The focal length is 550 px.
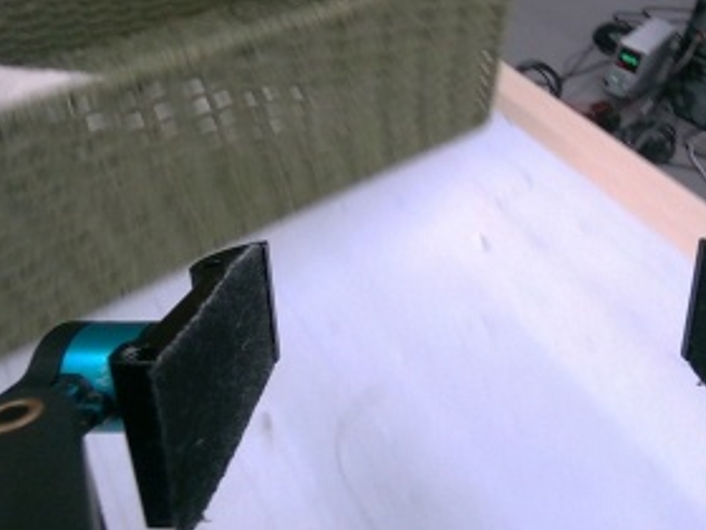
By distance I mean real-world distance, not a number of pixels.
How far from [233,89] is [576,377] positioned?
21.5 centimetres

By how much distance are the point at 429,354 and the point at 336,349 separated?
1.84 inches

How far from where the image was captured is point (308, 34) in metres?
0.26

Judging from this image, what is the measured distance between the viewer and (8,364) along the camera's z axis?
0.29m

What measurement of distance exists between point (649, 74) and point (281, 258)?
1.47 metres

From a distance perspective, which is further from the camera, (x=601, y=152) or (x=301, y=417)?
(x=601, y=152)

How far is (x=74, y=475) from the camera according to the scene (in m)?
0.05

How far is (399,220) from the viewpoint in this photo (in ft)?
1.09

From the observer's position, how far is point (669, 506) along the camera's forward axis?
21.9 centimetres

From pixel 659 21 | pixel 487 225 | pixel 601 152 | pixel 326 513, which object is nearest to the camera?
pixel 326 513

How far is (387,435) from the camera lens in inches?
9.81

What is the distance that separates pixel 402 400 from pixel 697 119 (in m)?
1.50

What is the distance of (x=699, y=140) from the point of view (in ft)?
4.41

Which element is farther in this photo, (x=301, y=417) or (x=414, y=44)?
(x=414, y=44)

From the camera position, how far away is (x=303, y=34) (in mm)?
262

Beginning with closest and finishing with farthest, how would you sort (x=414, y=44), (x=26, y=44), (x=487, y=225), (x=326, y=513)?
1. (x=326, y=513)
2. (x=414, y=44)
3. (x=487, y=225)
4. (x=26, y=44)

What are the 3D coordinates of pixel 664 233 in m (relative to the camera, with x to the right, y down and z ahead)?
(0.192, -0.019, 0.317)

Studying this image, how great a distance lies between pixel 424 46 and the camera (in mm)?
306

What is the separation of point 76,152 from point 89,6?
27.2 cm

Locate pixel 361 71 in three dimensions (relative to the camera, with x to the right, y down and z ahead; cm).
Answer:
(0.5, -10.5, 29.6)

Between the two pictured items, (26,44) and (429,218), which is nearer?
(429,218)

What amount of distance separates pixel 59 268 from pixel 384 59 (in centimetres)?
19.3

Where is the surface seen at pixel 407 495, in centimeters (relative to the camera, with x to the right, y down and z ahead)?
(2.3, 9.7, 23.2)
